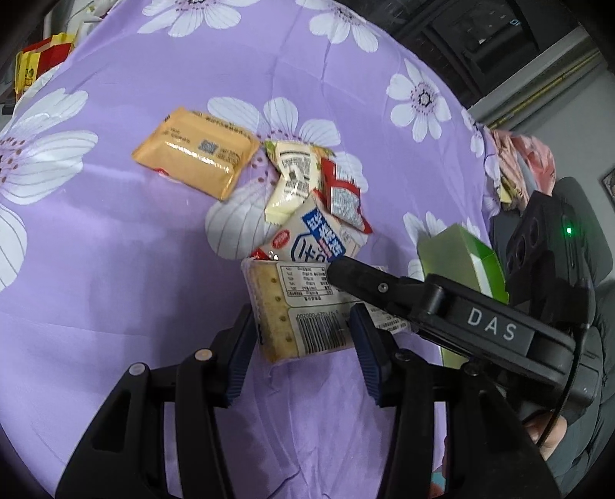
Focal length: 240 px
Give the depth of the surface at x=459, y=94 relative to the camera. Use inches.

42.1 in or so.

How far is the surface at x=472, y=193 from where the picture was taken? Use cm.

Around 63.0 cm.

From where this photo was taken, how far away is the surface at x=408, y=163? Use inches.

17.4 in.

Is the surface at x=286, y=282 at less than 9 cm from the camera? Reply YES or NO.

NO

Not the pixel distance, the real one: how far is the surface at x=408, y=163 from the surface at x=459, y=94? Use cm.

approx 132.7 cm

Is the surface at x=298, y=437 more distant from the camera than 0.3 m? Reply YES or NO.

NO

